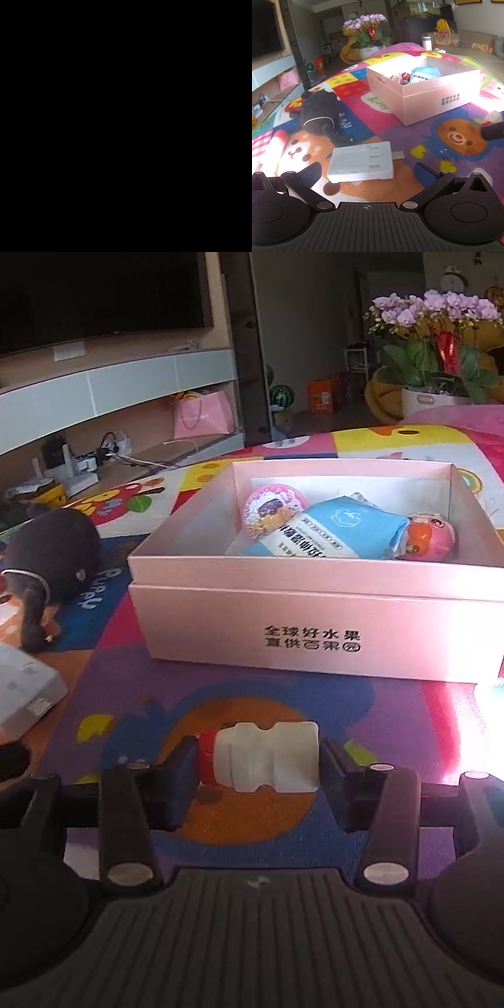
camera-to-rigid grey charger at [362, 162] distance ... 6.2 inches
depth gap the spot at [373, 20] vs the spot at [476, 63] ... 20.3 inches
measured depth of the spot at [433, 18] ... 71.3 inches
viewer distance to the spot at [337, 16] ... 174.4 inches
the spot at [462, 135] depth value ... 7.6 inches
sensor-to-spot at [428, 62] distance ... 15.1 inches
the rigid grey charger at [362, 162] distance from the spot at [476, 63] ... 26.5 inches
